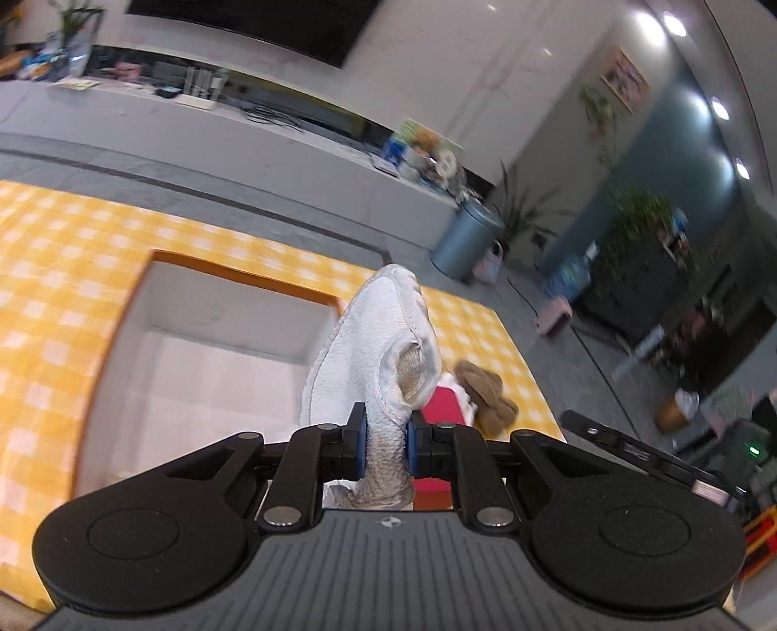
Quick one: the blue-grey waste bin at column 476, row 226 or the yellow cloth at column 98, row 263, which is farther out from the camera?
The blue-grey waste bin
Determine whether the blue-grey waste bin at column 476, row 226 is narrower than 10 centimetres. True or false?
False
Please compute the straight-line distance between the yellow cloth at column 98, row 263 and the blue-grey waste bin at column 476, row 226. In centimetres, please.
165.7 centimetres
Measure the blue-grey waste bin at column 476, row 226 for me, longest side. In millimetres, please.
408 millimetres
